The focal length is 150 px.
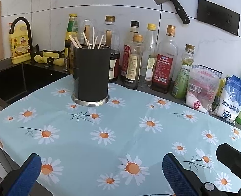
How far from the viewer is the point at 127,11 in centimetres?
55.0

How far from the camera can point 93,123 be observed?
0.362m

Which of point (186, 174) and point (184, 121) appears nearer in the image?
point (186, 174)

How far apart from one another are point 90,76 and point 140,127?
0.609ft

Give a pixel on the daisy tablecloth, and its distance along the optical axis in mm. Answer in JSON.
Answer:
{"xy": [113, 139], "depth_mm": 323}

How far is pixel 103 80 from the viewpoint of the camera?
16.61 inches

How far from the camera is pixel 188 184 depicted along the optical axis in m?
0.071

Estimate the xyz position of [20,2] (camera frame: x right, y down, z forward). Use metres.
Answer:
(-0.581, -0.616, 0.637)

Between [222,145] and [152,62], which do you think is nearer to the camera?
[222,145]

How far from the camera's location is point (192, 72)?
0.482 m

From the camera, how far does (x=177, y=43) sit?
1.720ft

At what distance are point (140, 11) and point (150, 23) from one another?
0.210ft

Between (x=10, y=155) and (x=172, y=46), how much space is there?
0.588m

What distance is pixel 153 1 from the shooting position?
0.491 meters

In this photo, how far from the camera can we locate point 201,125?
0.418 m

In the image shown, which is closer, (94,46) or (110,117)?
(110,117)

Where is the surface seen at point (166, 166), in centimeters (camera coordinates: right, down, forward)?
(3.7, 5.2, 10.4)

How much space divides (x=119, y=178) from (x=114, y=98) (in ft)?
0.938
